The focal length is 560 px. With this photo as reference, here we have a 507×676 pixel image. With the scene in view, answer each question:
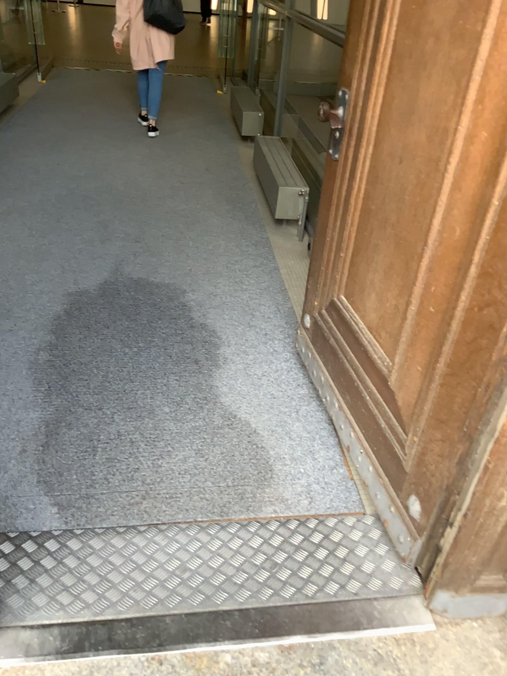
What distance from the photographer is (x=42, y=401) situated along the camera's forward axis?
212 centimetres

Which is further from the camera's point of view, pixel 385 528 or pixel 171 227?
pixel 171 227

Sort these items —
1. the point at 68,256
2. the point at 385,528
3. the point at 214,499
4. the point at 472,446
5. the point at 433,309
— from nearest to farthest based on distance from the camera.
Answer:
the point at 472,446, the point at 433,309, the point at 385,528, the point at 214,499, the point at 68,256

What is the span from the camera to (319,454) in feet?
6.60

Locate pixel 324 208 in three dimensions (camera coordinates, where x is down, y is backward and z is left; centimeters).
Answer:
(-45, -197, -25)

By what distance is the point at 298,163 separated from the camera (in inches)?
156

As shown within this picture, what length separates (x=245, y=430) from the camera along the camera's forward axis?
209 cm

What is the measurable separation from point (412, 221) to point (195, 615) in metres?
1.15

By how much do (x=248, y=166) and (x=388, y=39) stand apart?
3.37m

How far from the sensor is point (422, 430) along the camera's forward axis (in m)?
1.44

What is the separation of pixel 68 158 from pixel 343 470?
366 centimetres

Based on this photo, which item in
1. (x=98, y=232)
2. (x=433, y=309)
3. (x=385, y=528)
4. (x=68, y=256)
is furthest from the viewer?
(x=98, y=232)

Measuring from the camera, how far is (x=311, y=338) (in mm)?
2260

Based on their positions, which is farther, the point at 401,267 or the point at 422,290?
the point at 401,267

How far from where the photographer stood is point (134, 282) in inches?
116

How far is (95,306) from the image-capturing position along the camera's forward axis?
8.90 feet

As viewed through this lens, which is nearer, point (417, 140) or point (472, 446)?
point (472, 446)

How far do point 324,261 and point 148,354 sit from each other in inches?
35.2

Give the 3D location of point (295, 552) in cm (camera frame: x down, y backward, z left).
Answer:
(63, -164, -12)

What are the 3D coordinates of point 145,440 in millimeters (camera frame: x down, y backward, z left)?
(376, -2004, 391)

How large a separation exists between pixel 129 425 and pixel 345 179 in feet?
3.78

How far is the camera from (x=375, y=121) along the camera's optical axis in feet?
5.24

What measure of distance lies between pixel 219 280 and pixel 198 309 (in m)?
0.32
